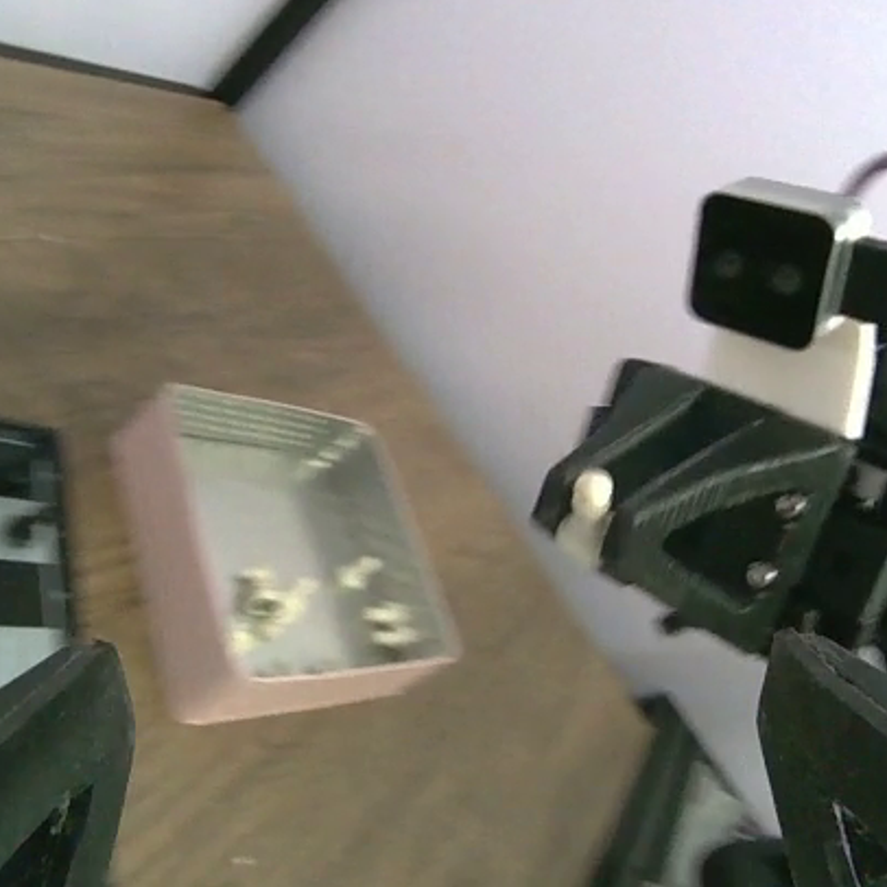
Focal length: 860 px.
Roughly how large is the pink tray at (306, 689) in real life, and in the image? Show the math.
True size ≈ 18.1 cm
Opposite edges: (253, 398), (319, 705)
Apparent size = √((319 − 253)² + (705 − 398)²) = 314 px
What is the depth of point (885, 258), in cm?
23.2
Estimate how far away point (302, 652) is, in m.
0.488
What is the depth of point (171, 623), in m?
0.423
